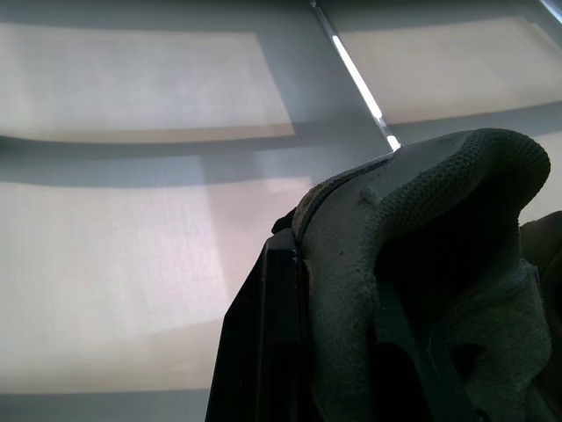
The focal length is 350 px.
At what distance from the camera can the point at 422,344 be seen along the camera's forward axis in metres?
0.061

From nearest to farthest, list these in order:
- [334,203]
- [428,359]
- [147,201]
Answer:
[428,359] < [334,203] < [147,201]

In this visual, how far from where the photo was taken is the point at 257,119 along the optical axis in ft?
2.700

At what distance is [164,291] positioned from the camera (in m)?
0.611

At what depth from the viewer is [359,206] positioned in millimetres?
70

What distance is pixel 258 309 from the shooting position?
0.223 ft

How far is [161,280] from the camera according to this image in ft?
2.024

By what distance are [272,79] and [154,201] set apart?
0.426m

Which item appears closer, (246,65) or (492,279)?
(492,279)

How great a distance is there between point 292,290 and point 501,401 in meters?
0.062

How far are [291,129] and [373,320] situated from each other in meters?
0.797

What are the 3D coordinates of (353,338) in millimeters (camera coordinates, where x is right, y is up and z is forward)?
(12, -23, 60)

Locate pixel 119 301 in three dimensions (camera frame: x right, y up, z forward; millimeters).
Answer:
(-282, -157, 590)

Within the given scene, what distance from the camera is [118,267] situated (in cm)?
61.0

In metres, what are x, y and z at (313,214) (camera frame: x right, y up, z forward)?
(0.008, -0.001, 0.088)

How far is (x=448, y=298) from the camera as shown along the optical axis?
0.284 feet

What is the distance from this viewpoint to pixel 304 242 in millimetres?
84

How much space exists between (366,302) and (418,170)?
2.9 cm

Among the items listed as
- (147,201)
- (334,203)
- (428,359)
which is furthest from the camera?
(147,201)

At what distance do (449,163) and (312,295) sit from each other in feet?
0.123

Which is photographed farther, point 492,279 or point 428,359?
point 492,279

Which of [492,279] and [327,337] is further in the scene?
[492,279]
